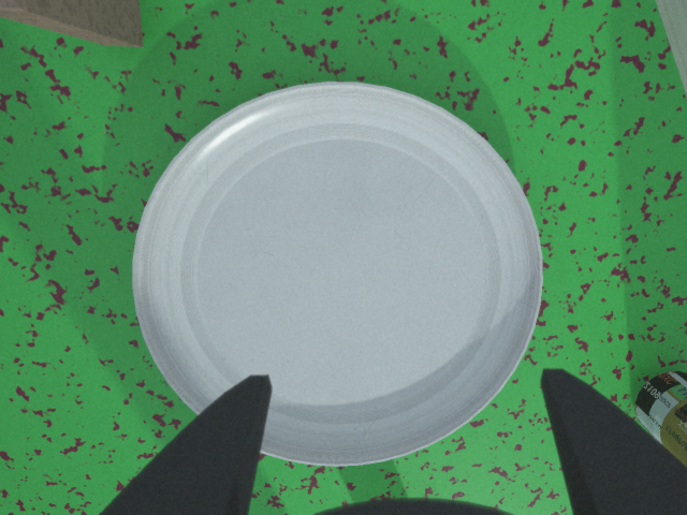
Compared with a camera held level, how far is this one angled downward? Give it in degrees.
73
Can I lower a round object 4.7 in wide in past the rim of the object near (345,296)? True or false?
true
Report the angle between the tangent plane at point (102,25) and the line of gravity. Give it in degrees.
0
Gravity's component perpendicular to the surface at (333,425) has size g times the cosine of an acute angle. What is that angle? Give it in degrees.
21
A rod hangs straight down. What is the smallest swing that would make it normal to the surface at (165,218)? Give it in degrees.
31
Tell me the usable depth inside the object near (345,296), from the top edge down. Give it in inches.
0.8
